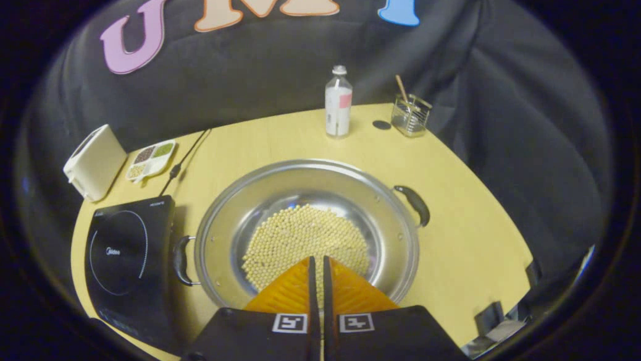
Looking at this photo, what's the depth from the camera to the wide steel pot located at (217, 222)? 24 cm.
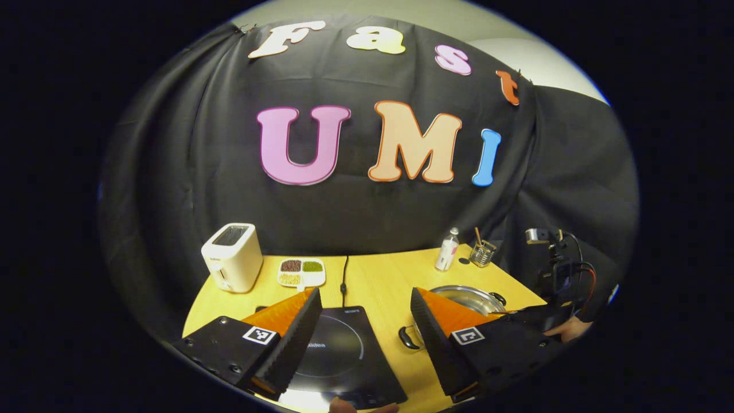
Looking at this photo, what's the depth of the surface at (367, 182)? 58 cm.
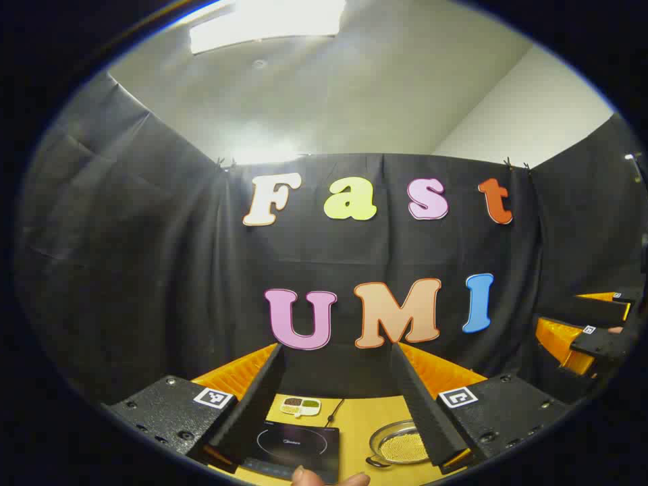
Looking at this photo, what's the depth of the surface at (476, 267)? 73 cm.
